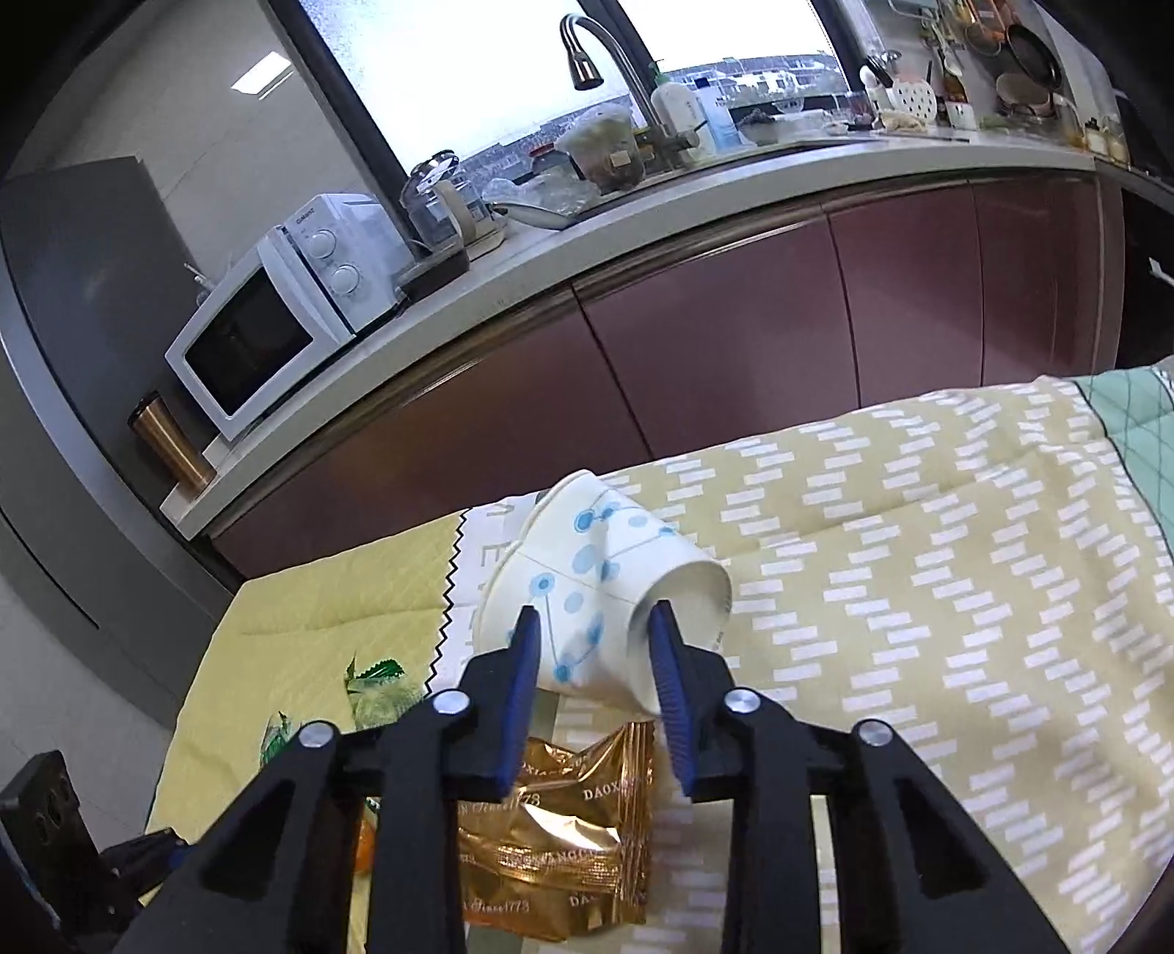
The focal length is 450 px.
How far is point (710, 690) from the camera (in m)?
0.083
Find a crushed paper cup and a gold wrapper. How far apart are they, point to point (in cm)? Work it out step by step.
Crushed paper cup: pixel (593, 561), depth ≈ 14.6 cm
Gold wrapper: pixel (556, 859), depth ≈ 10.0 cm
Offset in the image plane ≈ 8.4 cm
Depth offset = 14.6 - 10.0 = 4.6 cm
Total distance = √(offset in the image plane² + depth offset²) = √(8.4² + 4.6²) = 9.6 cm
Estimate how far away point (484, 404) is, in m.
0.521
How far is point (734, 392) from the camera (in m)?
0.554
